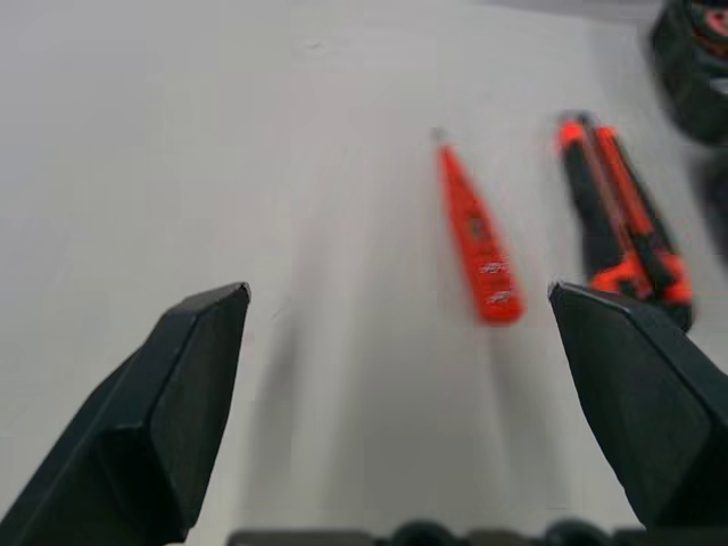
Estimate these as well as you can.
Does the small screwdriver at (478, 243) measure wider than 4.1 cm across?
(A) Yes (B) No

B

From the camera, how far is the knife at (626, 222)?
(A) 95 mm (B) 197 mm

B

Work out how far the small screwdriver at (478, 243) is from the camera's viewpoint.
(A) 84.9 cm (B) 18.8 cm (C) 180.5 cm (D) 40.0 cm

B

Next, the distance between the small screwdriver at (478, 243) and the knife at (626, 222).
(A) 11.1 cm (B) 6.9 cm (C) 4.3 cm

B

